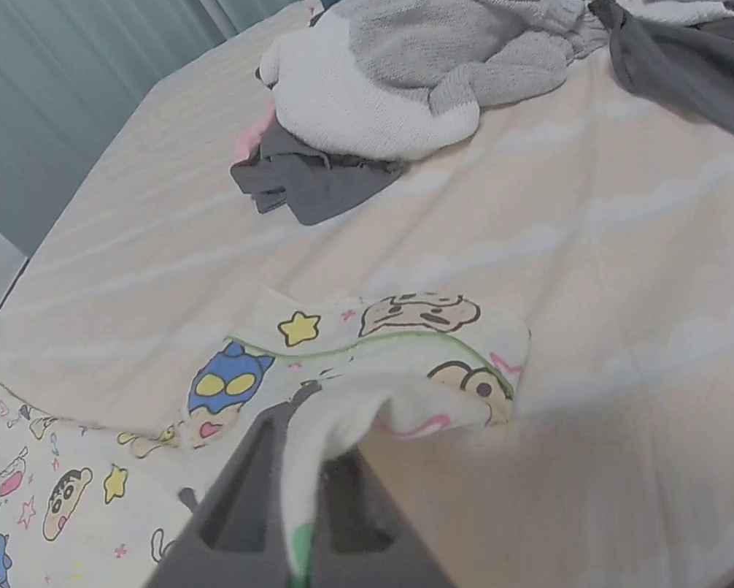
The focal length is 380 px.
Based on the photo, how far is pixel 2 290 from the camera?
138.4 cm

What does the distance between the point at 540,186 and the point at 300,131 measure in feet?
0.533

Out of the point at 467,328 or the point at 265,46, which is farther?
the point at 265,46

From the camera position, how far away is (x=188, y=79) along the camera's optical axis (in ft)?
2.512

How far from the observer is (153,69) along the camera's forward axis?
41.04 inches

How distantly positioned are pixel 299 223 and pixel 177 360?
0.128 metres

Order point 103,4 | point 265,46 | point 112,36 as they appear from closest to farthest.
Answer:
point 265,46 < point 103,4 < point 112,36

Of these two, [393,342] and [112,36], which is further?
[112,36]

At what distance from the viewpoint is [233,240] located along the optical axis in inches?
11.36

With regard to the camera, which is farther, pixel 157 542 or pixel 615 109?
pixel 615 109

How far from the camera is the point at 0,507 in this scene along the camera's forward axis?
7.25 inches

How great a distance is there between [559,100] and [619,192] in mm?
93

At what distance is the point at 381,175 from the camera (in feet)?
0.843

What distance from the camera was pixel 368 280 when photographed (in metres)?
0.214

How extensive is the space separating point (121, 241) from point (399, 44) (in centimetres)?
36.4

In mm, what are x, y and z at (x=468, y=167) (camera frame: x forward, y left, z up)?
(231, -66, 77)

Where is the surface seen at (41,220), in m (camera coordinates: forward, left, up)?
(1.423, 1.605, 0.294)

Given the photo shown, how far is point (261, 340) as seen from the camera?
0.189 metres

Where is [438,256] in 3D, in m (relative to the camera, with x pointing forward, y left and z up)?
(0.205, -0.039, 0.019)

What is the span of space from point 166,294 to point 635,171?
1.090 feet

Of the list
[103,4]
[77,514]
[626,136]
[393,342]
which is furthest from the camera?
[103,4]

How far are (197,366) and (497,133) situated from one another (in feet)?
0.811

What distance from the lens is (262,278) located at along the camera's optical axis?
0.248m
